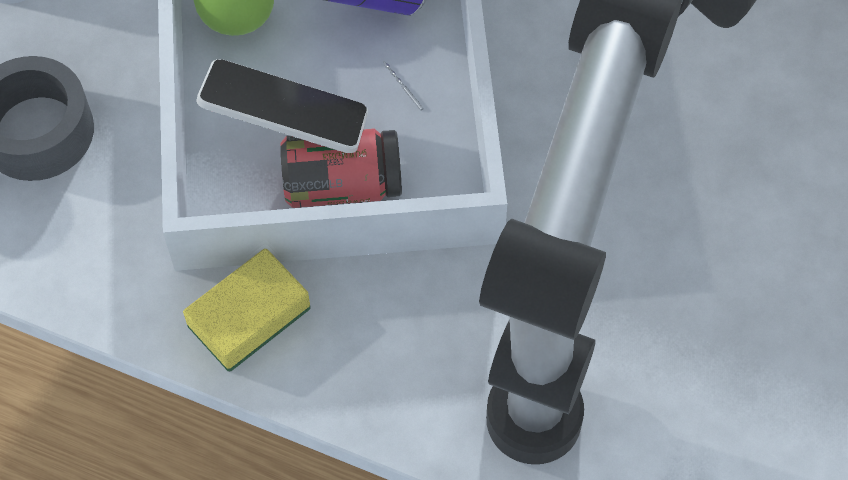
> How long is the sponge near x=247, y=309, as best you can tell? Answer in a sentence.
I'd guess 0.3 ft.
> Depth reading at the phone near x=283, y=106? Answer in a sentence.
The depth is 4.9 ft.
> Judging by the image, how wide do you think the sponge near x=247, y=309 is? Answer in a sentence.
My estimate is 0.2 ft.
